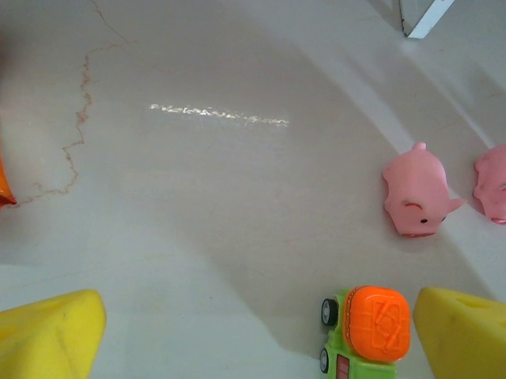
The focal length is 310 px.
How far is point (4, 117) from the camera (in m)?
0.17
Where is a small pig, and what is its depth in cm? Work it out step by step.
Position in the image: (419, 203)
Edges: (395, 158), (438, 227)
Apparent size = sqrt((438 - 395)**2 + (227 - 158)**2) = 81 px
Real size ~ 4.2 cm
Depth = focal length * real size / apparent size = 310 * 4.2 / 81 = 16.1 cm
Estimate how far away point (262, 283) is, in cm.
16.1
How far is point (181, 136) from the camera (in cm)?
17.8
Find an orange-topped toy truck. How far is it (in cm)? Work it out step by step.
Position in the image: (369, 316)
Edges: (330, 332), (409, 332)
Apparent size = 409 - 330 = 79 px
Real size ~ 3.5 cm
Depth = focal length * real size / apparent size = 310 * 3.5 / 79 = 13.7 cm
